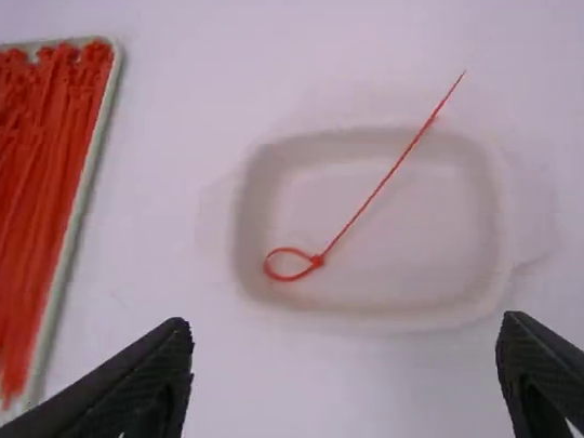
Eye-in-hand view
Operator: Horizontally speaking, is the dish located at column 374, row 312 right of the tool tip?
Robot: Yes.
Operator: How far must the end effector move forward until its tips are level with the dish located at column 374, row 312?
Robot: That'd be 154mm.
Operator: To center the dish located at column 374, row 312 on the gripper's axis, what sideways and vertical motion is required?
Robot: Move 20mm to the right and 134mm down.
